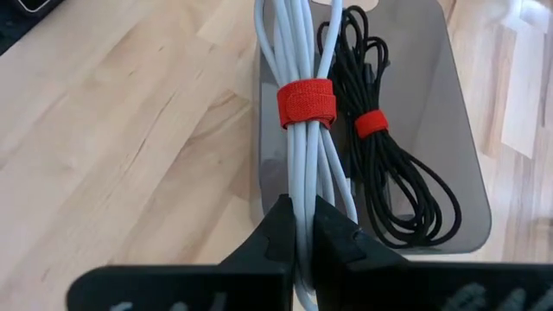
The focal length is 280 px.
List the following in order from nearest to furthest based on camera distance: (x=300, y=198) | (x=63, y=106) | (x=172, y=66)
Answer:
(x=300, y=198)
(x=63, y=106)
(x=172, y=66)

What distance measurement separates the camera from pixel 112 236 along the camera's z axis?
0.610 feet

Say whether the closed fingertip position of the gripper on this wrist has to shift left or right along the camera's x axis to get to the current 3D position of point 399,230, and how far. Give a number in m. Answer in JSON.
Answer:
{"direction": "right", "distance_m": 0.072}

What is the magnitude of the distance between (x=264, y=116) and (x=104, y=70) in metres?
0.130

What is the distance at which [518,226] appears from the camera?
26.9 centimetres

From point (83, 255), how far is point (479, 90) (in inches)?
15.87

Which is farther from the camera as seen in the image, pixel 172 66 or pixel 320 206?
pixel 172 66

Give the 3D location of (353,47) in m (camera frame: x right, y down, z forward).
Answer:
(0.064, -0.091, 0.227)

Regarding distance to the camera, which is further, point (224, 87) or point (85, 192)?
point (224, 87)

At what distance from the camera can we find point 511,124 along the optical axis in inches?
12.13

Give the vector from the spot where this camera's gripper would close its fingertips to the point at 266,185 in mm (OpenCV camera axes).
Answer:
(-17, 2, 108)

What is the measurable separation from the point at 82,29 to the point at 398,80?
28.5cm

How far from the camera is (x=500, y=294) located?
36 mm

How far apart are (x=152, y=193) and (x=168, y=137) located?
0.144 ft

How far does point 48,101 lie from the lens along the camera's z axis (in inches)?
7.91

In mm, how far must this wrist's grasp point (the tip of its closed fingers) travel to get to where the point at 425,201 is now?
118

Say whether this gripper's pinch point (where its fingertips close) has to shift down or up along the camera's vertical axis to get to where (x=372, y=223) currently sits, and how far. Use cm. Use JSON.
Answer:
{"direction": "down", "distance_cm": 2.6}

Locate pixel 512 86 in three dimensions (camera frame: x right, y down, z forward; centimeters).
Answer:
(28.0, -8.5, 32.7)

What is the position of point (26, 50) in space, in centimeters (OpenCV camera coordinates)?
(-18.5, -8.1, 20.8)

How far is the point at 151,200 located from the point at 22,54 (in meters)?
0.146

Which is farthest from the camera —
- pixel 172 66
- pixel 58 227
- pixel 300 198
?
pixel 172 66

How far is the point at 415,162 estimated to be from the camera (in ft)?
0.658

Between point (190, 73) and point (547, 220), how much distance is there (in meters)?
0.371

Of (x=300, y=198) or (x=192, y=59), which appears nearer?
(x=300, y=198)

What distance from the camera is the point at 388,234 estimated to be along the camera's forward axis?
190 mm

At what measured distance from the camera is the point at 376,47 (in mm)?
236

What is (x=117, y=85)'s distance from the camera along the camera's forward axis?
0.216 metres
